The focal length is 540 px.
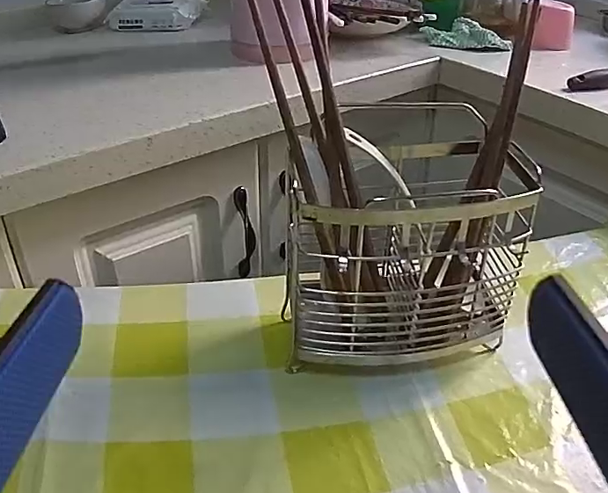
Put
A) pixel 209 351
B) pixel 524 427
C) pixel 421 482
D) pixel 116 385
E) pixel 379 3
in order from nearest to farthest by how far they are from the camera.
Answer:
pixel 421 482 → pixel 524 427 → pixel 116 385 → pixel 209 351 → pixel 379 3

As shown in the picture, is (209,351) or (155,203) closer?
(209,351)

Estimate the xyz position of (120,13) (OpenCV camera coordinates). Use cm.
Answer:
(-31.0, -37.6, 80.4)

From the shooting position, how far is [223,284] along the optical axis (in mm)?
463

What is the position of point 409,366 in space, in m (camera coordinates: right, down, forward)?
(0.077, 0.090, 0.392)

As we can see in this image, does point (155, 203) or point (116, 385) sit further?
point (155, 203)

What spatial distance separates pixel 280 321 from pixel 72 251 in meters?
0.245

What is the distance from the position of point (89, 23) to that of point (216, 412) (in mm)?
730

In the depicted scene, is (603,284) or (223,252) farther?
(223,252)

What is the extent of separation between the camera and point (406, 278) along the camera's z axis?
356 mm

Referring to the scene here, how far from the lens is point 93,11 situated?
2.629 ft

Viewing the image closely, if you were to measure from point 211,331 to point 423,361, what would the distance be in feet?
0.531

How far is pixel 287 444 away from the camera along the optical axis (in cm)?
33.6

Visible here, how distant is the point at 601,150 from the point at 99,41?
0.735 m

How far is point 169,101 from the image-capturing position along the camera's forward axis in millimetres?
554

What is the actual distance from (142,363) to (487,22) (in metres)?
0.725

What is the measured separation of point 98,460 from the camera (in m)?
0.314

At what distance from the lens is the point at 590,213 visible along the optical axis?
63.2cm

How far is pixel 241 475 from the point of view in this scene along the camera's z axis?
1.035ft

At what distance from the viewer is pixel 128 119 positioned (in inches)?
20.20

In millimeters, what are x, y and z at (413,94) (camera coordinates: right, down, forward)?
(153, -207, 718)

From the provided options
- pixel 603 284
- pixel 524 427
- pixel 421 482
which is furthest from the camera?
pixel 603 284

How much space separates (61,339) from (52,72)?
648 millimetres
